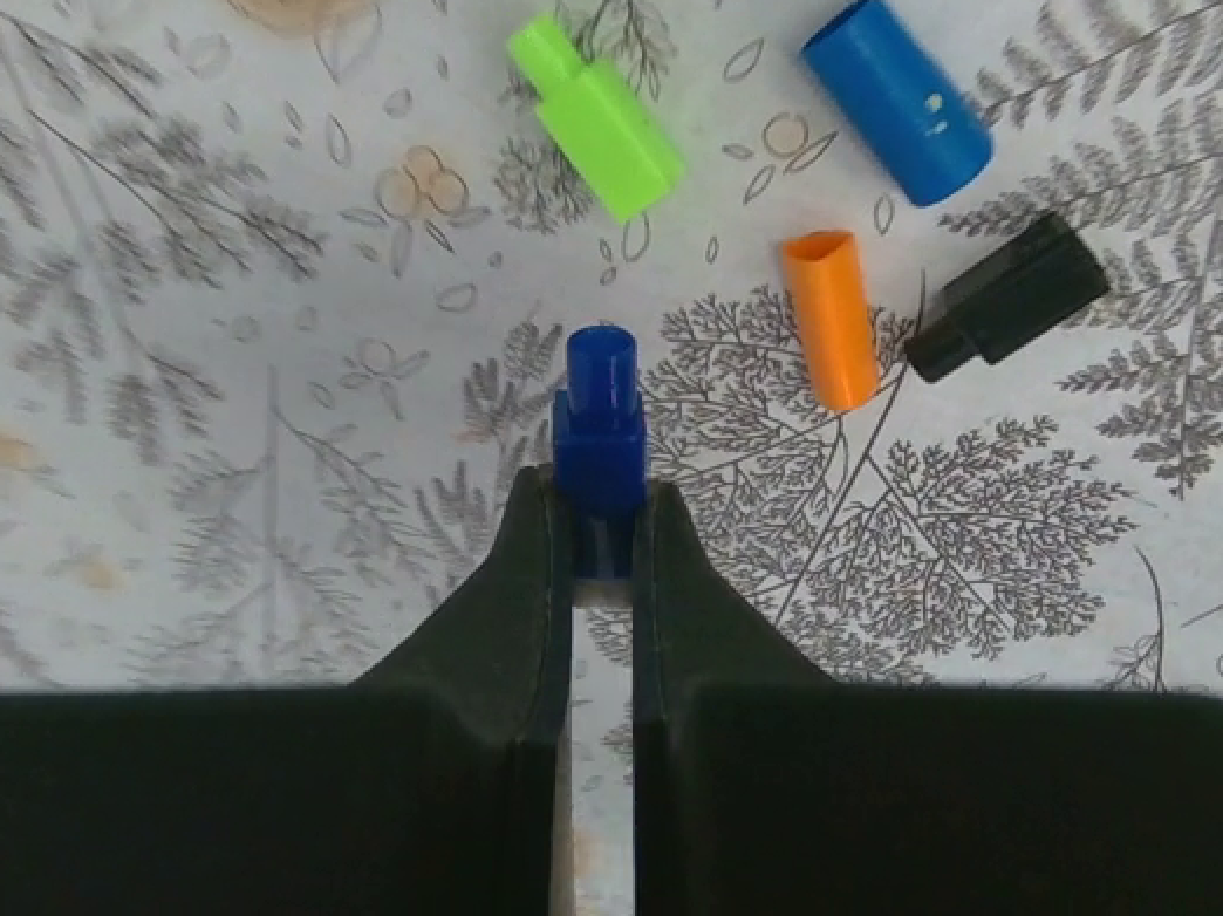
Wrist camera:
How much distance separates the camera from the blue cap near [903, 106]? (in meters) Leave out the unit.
0.149
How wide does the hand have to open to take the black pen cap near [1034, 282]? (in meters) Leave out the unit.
0.015
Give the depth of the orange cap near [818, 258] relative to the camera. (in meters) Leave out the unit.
0.176
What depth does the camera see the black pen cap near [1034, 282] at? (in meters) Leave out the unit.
0.161
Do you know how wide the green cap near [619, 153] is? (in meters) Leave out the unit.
0.014
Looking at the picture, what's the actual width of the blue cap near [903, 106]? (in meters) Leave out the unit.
0.015
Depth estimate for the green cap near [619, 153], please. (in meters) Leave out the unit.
0.164
